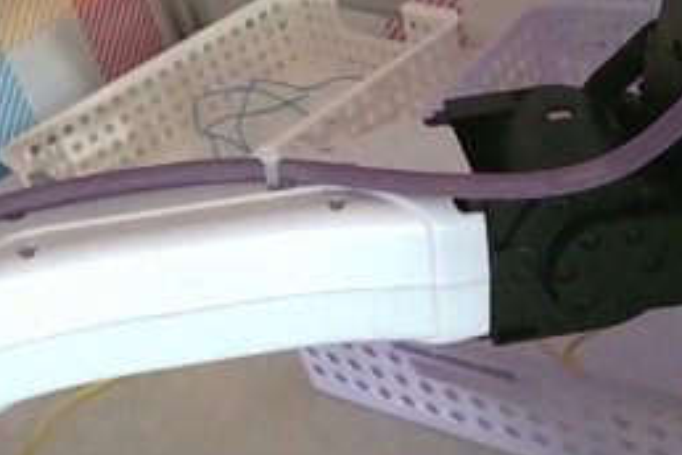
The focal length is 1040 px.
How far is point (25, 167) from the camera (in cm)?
74.0
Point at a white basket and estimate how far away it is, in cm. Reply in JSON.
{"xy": [339, 62], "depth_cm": 88.6}
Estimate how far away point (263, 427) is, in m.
0.57
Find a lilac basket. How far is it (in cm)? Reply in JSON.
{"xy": [627, 419], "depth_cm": 42.9}
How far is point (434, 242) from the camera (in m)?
0.31
